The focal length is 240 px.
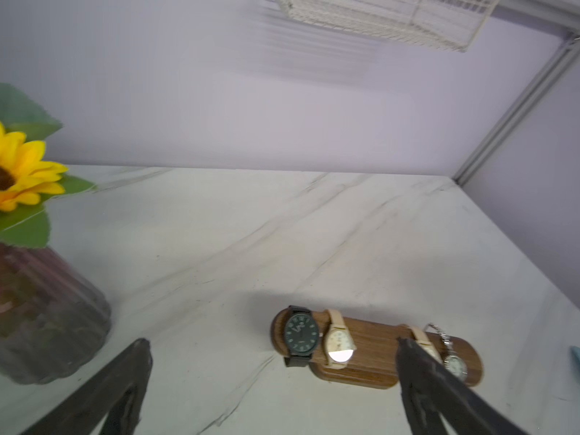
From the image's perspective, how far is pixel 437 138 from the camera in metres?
0.696

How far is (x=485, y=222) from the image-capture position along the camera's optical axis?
2.215 ft

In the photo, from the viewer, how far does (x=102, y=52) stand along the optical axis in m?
0.384

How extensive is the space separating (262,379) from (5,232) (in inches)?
11.34

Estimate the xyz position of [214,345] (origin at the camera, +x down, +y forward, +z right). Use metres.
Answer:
(0.159, 0.322, -0.102)

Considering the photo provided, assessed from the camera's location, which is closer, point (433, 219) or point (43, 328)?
point (43, 328)

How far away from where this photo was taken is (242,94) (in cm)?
48.4

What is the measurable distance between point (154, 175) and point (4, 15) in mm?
289

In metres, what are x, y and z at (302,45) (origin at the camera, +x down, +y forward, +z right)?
(-0.300, 0.453, 0.022)

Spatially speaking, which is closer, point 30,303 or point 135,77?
point 30,303

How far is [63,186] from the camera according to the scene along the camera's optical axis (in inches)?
6.44

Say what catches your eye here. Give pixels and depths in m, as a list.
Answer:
- black watch [301,335]: 0.269 m

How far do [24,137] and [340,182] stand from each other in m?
0.572

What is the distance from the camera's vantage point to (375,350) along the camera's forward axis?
0.942 feet

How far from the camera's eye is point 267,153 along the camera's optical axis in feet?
1.945

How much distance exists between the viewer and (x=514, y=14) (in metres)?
0.515

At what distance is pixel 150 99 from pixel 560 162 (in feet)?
3.011

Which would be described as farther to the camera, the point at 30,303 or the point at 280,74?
the point at 280,74
